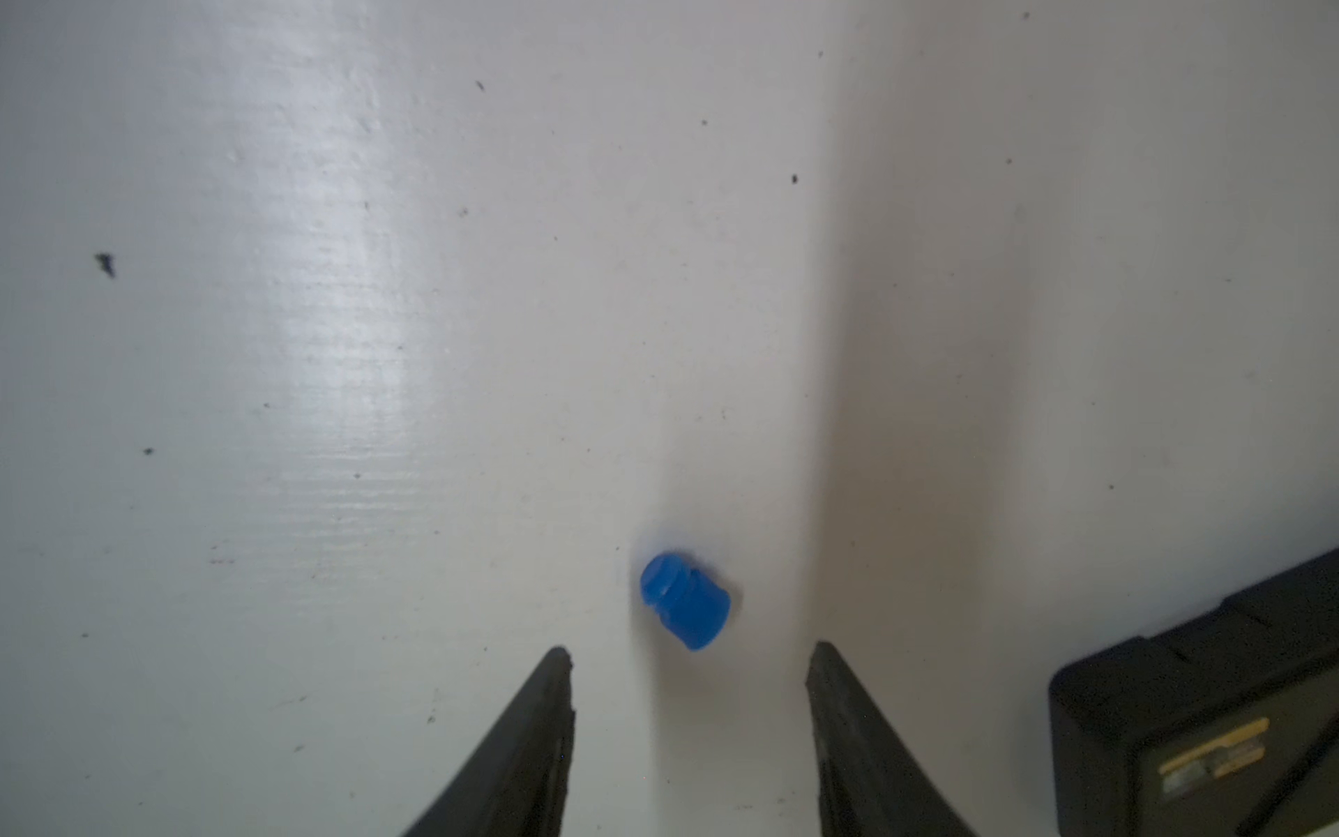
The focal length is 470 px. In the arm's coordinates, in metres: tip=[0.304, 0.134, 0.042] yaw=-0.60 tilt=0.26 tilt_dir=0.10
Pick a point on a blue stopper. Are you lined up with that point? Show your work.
Blue stopper: at (690, 605)
Going straight down, the gripper lands at: (661, 587)
Offset right in the picture ≈ 0.007 m
Offset up in the picture ≈ -0.005 m
Picture right, in the arm's axes = (cos(yaw), sin(yaw)) = (cos(-0.60), sin(-0.60)) = (0.825, -0.565)
Picture up, in the arm's axes = (-sin(yaw), cos(yaw)) = (0.565, 0.825)
Move = offset right · picture right + offset up · picture up = 0.007 · (0.825, -0.565) + (-0.005) · (0.565, 0.825) = (0.003, -0.008) m
New position = tip + move = (0.304, 0.134) + (0.003, -0.008) = (0.307, 0.126) m
Distance to move = √(0.003² + (-0.008)²) = 0.009 m
Lined up (within 0.02 m)? 0.009 < 0.02, so yes
